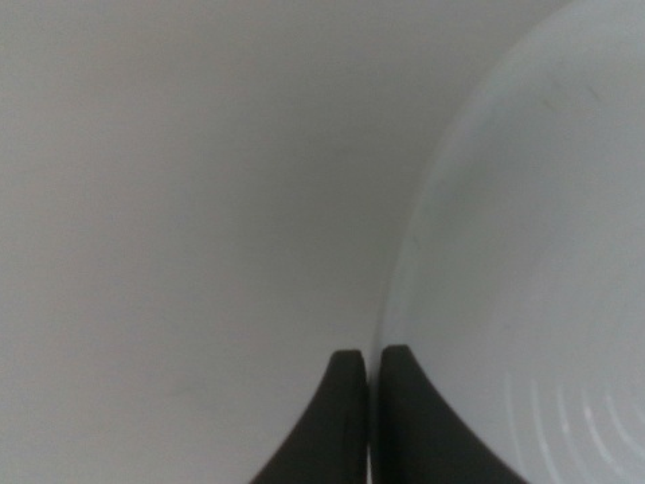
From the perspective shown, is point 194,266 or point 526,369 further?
point 194,266

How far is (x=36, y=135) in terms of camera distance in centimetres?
24.0

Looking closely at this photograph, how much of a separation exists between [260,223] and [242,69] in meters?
0.066

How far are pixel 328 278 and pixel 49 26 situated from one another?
0.148 m

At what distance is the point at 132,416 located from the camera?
22.9cm

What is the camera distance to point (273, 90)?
25.5cm

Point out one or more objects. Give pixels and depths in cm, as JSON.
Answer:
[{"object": "white bowl", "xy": [599, 256], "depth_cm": 14.6}]

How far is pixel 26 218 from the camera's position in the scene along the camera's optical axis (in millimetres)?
235

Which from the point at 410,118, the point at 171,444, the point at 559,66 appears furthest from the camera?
the point at 410,118

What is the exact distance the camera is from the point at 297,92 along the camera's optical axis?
0.257 metres

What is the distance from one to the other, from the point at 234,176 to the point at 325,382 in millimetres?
158

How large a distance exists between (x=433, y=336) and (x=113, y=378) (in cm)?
13.9

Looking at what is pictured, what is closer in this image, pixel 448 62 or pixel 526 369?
pixel 526 369

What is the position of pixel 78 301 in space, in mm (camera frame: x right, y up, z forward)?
(-91, -22, 234)

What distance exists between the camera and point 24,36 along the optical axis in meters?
0.245

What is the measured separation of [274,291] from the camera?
9.55 inches

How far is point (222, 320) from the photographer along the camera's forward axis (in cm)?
23.9

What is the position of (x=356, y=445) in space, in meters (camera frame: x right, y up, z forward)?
(0.005, -0.029, 0.088)
